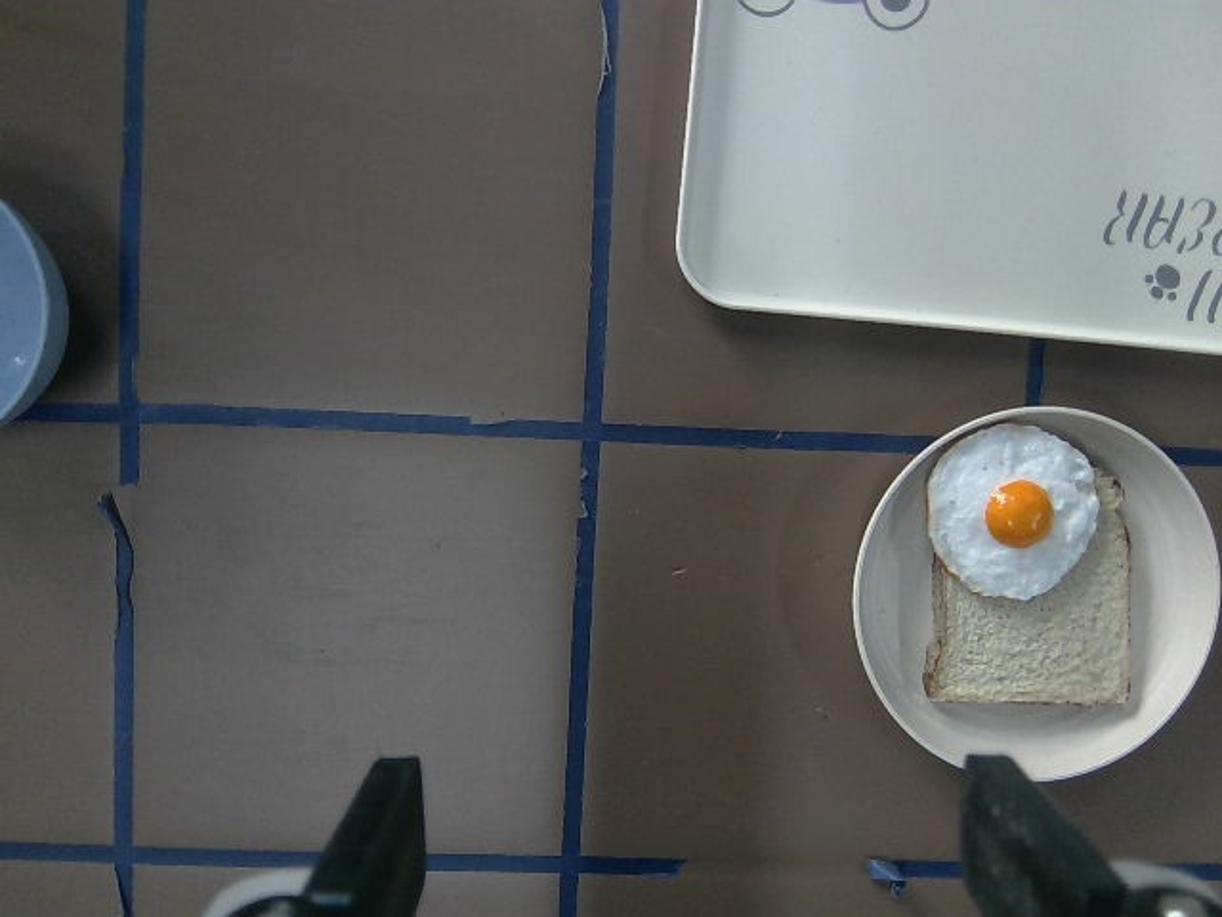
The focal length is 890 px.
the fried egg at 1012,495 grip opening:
8.8 centimetres.
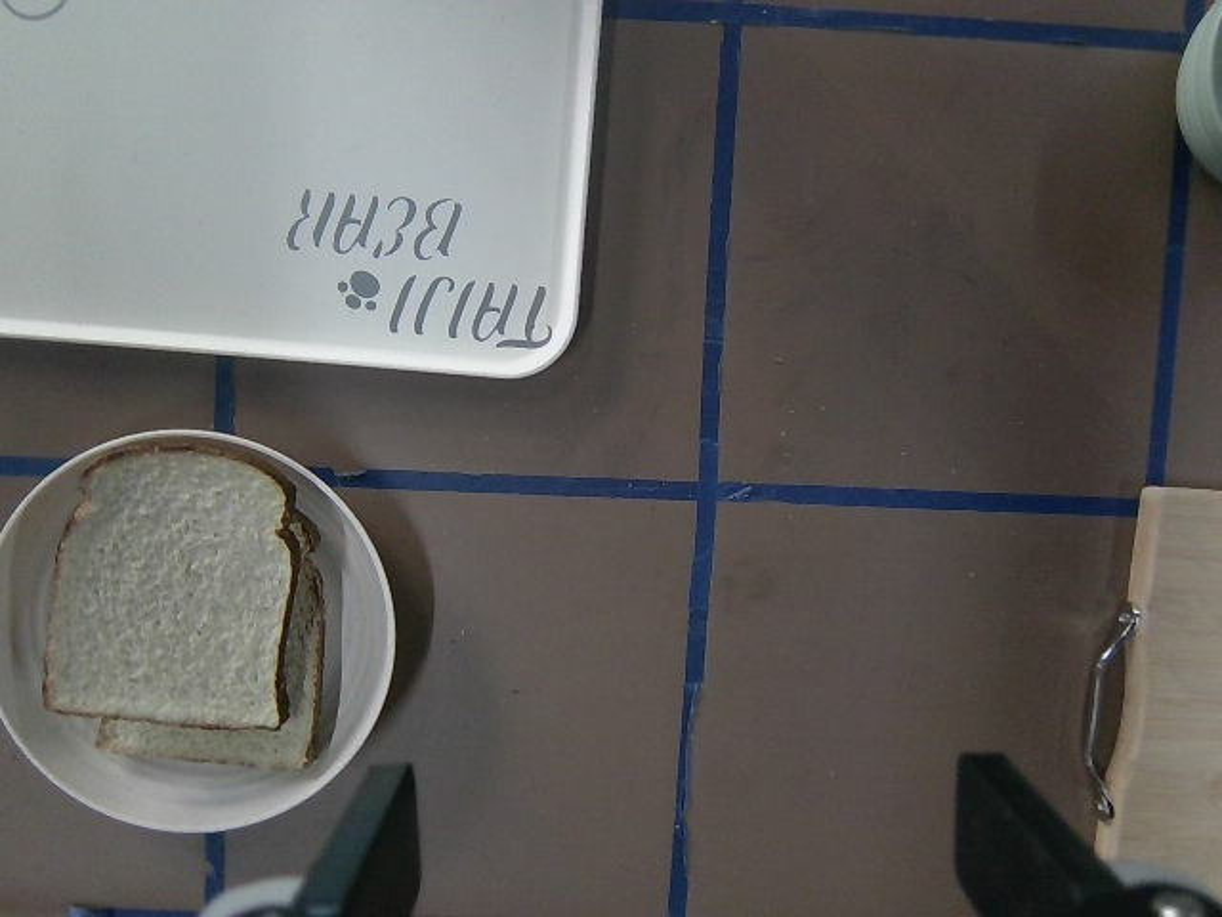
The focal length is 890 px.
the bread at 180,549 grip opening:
10.3 centimetres.
